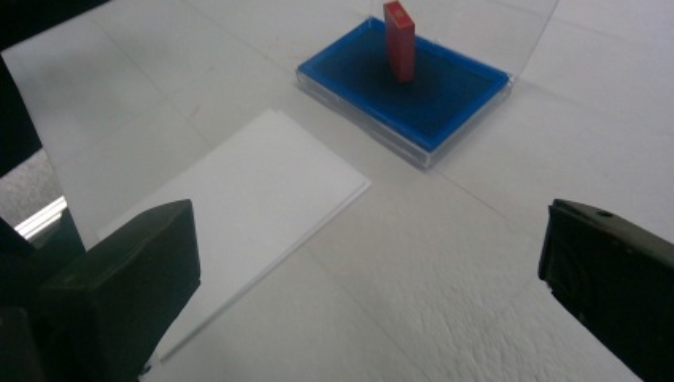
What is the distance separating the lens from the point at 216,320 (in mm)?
186

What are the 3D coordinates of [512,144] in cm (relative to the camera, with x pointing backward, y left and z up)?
(-21.9, -11.2, 2.9)

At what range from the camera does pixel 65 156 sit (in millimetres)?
286

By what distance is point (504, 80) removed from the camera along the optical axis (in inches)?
8.92

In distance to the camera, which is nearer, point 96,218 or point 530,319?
point 530,319

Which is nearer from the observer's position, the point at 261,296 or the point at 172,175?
the point at 261,296

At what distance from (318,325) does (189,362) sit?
0.226 ft

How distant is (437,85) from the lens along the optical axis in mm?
238

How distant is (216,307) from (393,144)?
148mm

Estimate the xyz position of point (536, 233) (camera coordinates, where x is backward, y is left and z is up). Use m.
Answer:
(-0.184, -0.107, -0.023)

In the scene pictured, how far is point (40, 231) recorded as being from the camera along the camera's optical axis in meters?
1.083

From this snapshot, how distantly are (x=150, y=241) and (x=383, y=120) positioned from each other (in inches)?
7.12

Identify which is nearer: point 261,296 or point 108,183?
point 261,296

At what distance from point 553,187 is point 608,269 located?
0.146 m

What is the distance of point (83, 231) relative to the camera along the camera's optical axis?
23.7cm

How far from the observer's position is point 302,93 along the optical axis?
0.917 feet

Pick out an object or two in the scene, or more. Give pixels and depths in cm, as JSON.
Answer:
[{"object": "red stamp", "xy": [398, 38], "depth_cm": 21.6}]

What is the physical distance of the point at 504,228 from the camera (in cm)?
18.9
